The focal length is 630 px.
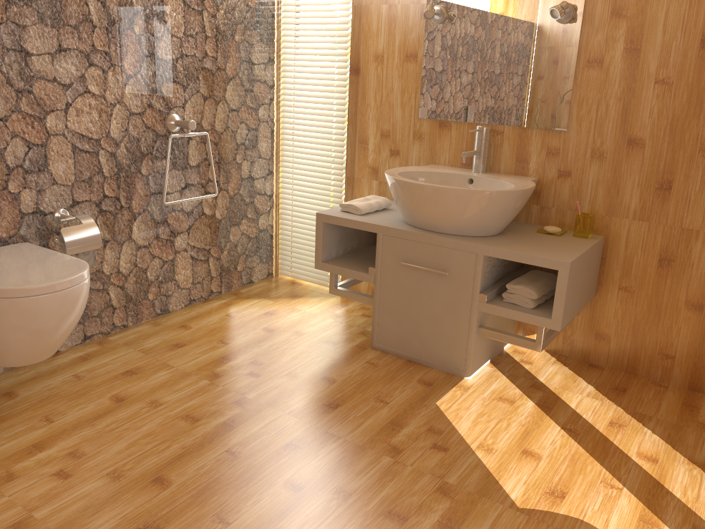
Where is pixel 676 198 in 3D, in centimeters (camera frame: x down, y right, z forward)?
(-26, 126, 247)

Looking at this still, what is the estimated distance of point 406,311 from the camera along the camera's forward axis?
8.86 ft

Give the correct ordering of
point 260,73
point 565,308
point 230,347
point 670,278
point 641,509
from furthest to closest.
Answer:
point 260,73 > point 230,347 > point 670,278 > point 565,308 > point 641,509

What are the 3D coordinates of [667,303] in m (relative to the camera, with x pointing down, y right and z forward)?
(0.16, 1.27, 2.57)

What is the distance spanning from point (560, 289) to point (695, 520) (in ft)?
2.72

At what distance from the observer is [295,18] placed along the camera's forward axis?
11.3 feet

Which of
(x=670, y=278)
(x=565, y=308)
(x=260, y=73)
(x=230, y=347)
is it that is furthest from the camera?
(x=260, y=73)

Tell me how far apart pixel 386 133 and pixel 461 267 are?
946mm

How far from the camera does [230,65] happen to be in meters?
3.11

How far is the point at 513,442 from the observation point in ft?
7.13

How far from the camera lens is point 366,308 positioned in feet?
10.9

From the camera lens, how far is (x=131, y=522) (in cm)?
171

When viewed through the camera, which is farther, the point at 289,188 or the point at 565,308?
the point at 289,188

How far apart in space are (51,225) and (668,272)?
96.9 inches

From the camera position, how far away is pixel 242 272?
348 centimetres

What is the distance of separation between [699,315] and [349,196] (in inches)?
67.2

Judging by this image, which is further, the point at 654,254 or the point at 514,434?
the point at 654,254

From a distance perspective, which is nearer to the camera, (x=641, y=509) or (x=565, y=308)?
(x=641, y=509)

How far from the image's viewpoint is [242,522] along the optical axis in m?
1.73

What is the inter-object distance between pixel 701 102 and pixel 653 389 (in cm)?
114

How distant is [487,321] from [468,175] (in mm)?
650

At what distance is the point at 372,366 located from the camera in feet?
8.77

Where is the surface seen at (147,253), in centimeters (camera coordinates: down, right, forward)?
(-5, -95, 292)
